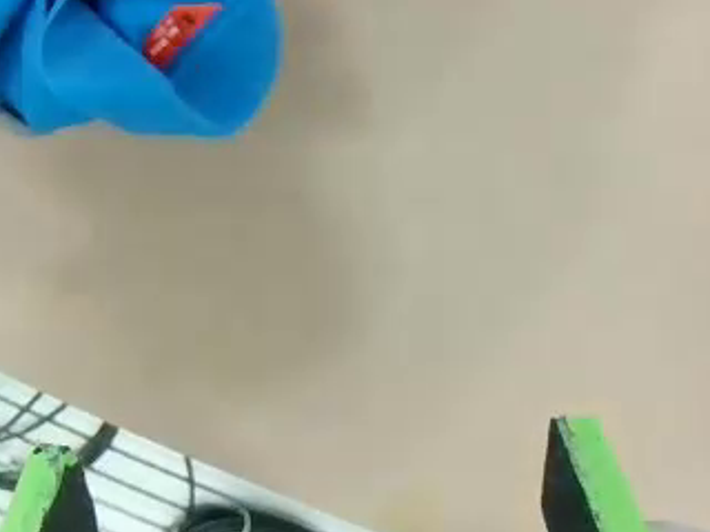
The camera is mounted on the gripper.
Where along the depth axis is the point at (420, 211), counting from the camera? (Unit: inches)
Depth: 19.8 inches.
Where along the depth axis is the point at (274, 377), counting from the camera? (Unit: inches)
Depth: 20.7 inches.
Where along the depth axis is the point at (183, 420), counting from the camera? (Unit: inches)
Depth: 20.9 inches.
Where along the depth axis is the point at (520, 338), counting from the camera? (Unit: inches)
Depth: 20.7 inches.
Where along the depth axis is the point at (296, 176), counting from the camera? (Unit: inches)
Depth: 19.4 inches.
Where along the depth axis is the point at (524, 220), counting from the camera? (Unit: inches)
Depth: 19.9 inches.
